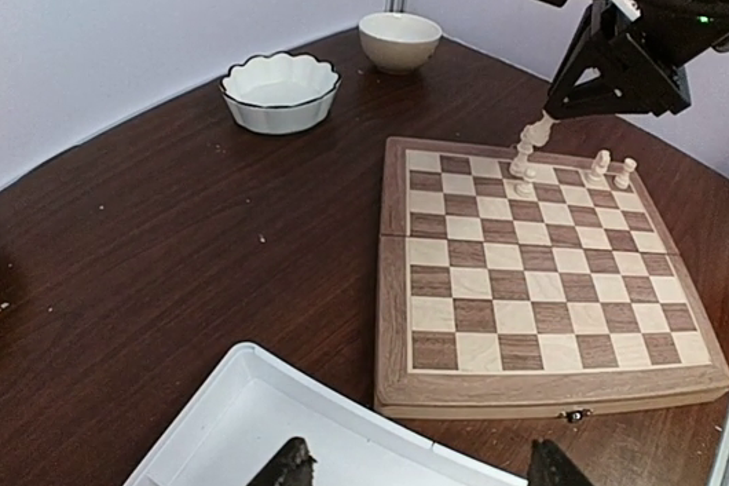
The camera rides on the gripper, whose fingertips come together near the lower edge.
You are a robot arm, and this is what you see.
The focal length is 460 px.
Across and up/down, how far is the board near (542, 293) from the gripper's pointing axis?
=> right by 9.4 centimeters, then down by 10.8 centimeters
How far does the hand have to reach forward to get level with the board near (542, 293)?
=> 23.4 centimeters
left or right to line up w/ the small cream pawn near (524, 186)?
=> right
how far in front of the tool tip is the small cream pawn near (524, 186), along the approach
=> 35.3 centimeters
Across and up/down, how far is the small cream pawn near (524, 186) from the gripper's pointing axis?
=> right by 9.9 centimeters, then down by 6.2 centimeters
